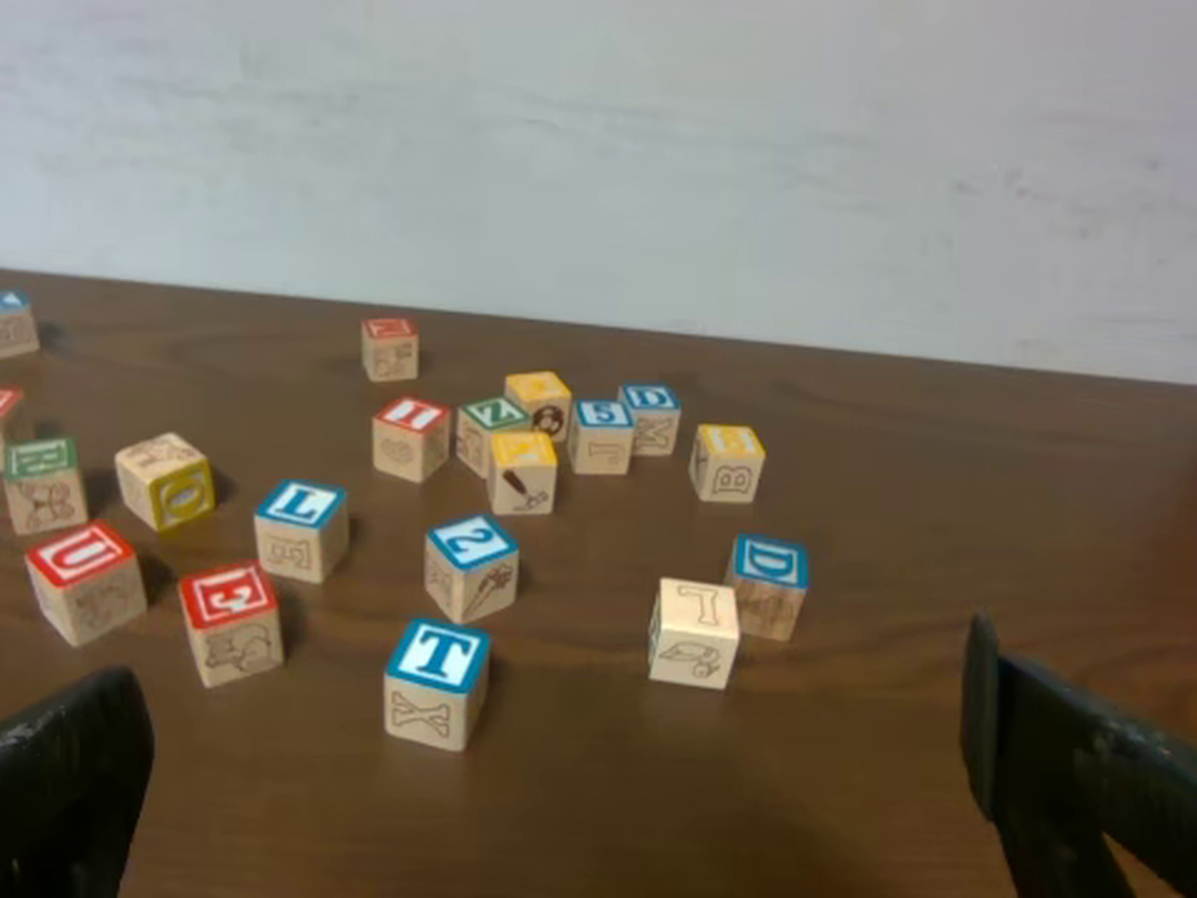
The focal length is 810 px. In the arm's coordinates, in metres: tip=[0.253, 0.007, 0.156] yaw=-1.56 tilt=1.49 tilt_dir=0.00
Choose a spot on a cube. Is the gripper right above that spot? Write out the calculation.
Cube: at (435, 684)
Going straight down, the gripper lands: below the picture
Offset right in the picture ≈ -0.030 m
Offset up in the picture ≈ 0.132 m
Picture right, in the arm's axes = (cos(yaw), sin(yaw)) = (cos(-1.56), sin(-1.56)) = (0.011, -1.000)
Picture up, in the arm's axes = (-sin(yaw), cos(yaw)) = (1.000, 0.011)
Move = offset right * picture right + offset up * picture up = -0.030 * (0.011, -1.000) + 0.132 * (1.000, 0.011) = (0.132, 0.031) m
Goal = tip + move = (0.253, 0.007) + (0.132, 0.031) = (0.385, 0.038) m
Length of the move = sqrt(0.132^2 + 0.031^2) = 0.136 m
Lined up (within 0.02 m)? 0.136 >= 0.02, so no
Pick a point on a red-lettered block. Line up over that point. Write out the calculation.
Red-lettered block: at (228, 597)
Going straight down, the gripper lands: below the picture
Offset right in the picture ≈ -0.110 m
Offset up in the picture ≈ 0.166 m
Picture right, in the arm's axes = (cos(yaw), sin(yaw)) = (cos(-1.56), sin(-1.56)) = (0.011, -1.000)
Picture up, in the arm's axes = (-sin(yaw), cos(yaw)) = (1.000, 0.011)
Move = offset right * picture right + offset up * picture up = -0.110 * (0.011, -1.000) + 0.166 * (1.000, 0.011) = (0.165, 0.112) m
Goal = tip + move = (0.253, 0.007) + (0.165, 0.112) = (0.418, 0.119) m
Length of the move = sqrt(0.165^2 + 0.112^2) = 0.199 m
Lined up to begin with (within 0.02 m)? 0.199 >= 0.02, so no
